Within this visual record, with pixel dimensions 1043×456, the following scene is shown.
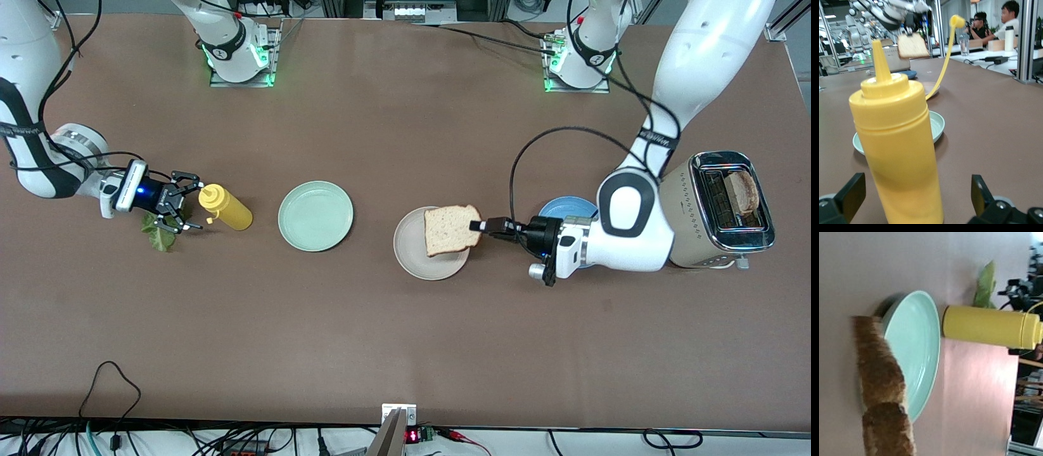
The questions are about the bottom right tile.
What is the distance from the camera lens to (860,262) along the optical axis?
0.482 m

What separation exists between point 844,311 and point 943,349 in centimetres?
34.8

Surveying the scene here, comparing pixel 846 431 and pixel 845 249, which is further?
pixel 846 431

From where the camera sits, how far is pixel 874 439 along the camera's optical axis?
14.2cm

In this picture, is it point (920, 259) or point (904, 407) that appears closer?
point (904, 407)

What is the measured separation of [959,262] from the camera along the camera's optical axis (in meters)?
0.805

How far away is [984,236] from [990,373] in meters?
0.423

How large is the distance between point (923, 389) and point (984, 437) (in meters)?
0.638

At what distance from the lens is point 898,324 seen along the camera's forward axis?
581 mm

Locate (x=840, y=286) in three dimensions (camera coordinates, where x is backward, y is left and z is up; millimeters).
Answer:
(-450, 99, 63)

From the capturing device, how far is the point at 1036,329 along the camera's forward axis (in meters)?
0.712

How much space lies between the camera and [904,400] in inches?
6.27

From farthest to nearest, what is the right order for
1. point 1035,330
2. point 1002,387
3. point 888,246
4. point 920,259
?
point 1002,387
point 1035,330
point 920,259
point 888,246

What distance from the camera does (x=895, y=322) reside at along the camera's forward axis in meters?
0.570

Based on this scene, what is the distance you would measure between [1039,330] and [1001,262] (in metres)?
0.450

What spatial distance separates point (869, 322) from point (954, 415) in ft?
2.415

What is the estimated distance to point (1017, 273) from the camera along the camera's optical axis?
1.347 meters

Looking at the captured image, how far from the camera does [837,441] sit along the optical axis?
48.6 centimetres

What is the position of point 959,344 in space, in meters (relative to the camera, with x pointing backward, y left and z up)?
(-0.877, -0.061, -0.001)

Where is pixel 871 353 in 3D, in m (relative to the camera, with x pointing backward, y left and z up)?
(-0.175, 0.026, -0.004)

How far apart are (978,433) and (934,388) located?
44.7 cm

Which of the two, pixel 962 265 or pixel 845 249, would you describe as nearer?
pixel 845 249

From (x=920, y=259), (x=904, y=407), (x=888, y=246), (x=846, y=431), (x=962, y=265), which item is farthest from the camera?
(x=962, y=265)
